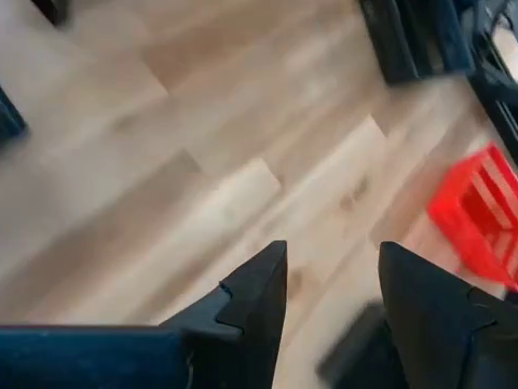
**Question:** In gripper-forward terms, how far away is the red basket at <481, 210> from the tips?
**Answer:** The approach-axis offset between the TCP and the red basket at <481, 210> is 340 mm.

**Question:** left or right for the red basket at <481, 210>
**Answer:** From the hand's current position, the red basket at <481, 210> is to the right.

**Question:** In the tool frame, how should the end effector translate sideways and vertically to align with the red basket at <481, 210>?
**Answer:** The alignment correction needed for the red basket at <481, 210> in the end effector's frame is 223 mm to the right and 121 mm down.

